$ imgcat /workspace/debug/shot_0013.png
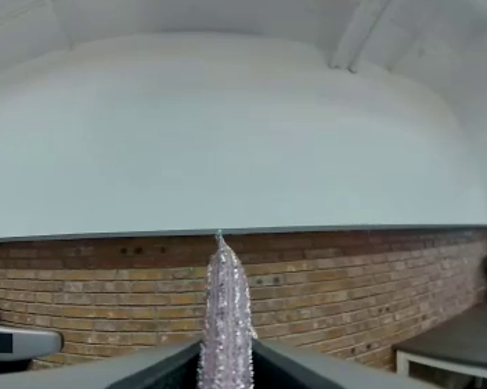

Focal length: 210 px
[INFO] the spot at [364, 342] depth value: 838 mm
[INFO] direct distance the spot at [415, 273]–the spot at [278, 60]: 1715 mm
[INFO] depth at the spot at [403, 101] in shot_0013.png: 1601 mm
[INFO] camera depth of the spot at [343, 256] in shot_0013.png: 1032 mm
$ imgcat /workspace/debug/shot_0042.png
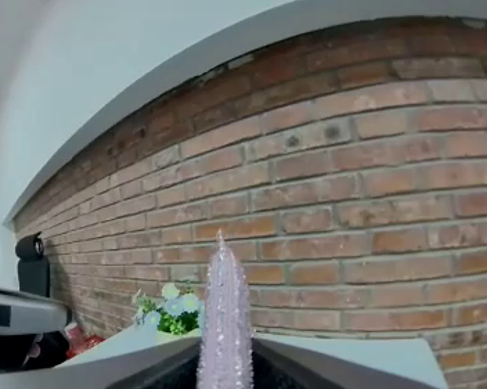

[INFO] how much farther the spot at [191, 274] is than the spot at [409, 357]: 294 mm
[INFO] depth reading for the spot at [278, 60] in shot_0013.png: 1464 mm
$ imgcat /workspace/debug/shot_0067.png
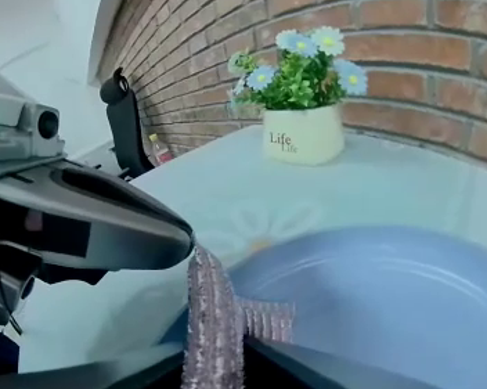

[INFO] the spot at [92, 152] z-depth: 1629 mm
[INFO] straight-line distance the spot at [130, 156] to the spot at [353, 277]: 1373 mm
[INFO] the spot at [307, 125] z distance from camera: 277 mm
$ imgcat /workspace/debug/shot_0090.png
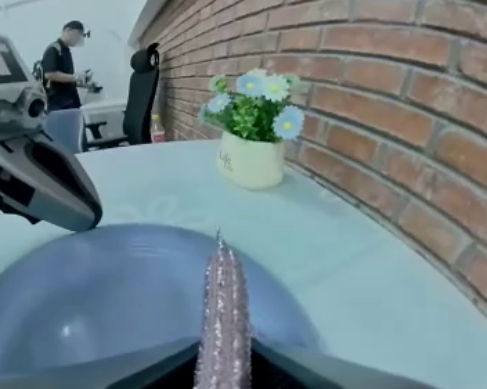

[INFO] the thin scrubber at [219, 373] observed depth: 52 mm
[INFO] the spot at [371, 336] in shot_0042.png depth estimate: 357 mm
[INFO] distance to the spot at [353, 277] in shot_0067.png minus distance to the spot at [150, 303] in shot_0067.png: -24 mm
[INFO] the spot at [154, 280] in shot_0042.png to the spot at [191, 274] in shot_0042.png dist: 170 mm
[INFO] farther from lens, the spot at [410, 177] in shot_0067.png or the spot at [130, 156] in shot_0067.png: The spot at [130, 156] in shot_0067.png
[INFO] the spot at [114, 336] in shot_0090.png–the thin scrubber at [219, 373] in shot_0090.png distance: 108 mm
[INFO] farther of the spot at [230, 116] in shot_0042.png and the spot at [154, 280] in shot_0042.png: The spot at [154, 280] in shot_0042.png
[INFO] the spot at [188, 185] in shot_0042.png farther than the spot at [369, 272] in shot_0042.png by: 185 mm
